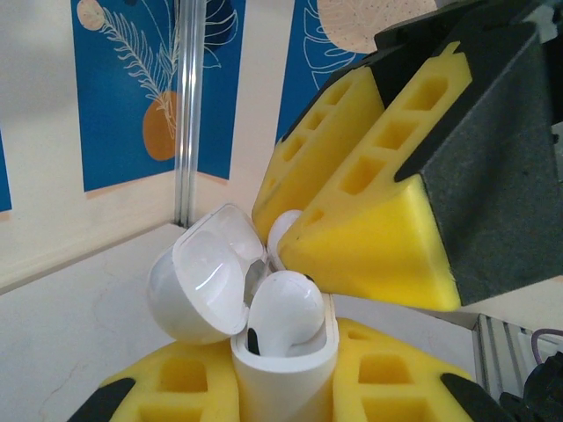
Can you tell how far the seated earbud near (286, 308) is from the camera (mm)? Use a full sentence. -> The z-distance from the camera to the seated earbud near (286, 308) is 65 millimeters.
What's the depth to pixel (106, 361) (mm)? Use a full sentence. -> The distance from the camera to pixel (106, 361) is 451 millimeters.
From where the camera is, is pixel (58, 311) the more distant one compared to pixel (546, 92)? Answer yes or no. -> Yes
What's farther from the viewpoint: pixel (323, 286) or pixel (428, 323)? Use a full sentence. -> Between pixel (323, 286) and pixel (428, 323), the greater distance from the camera belongs to pixel (428, 323).
Do you think pixel (79, 327) or pixel (231, 32) is closer to the camera? Use a full sentence. -> When pixel (79, 327) and pixel (231, 32) are compared by distance to the camera, the closer is pixel (79, 327).
Determine the distance from pixel (231, 32) to the seated earbud near (286, 308). I need it in mm. Use a full sentence. -> Going straight from pixel (231, 32) to the seated earbud near (286, 308) covers 810 millimeters.
